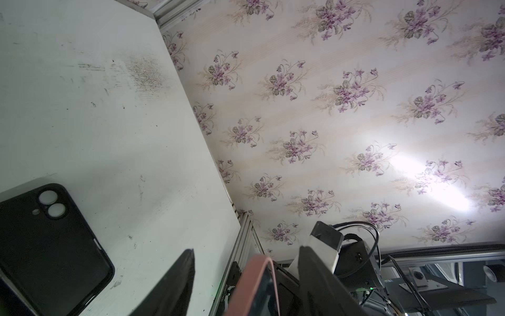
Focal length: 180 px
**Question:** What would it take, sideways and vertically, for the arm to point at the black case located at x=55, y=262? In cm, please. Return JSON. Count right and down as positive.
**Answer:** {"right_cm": -23.4, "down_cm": 11.8}

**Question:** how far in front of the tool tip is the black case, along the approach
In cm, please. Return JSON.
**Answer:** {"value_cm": 8.0}

